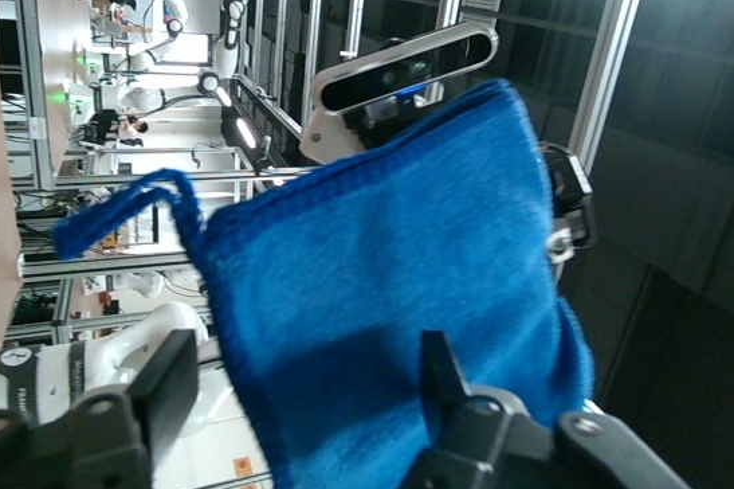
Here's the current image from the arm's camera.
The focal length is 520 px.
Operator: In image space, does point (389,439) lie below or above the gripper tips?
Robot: below
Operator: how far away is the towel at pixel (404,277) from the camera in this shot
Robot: about 15.3 cm
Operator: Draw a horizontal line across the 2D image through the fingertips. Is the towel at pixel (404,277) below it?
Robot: no
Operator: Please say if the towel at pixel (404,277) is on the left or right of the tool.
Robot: right
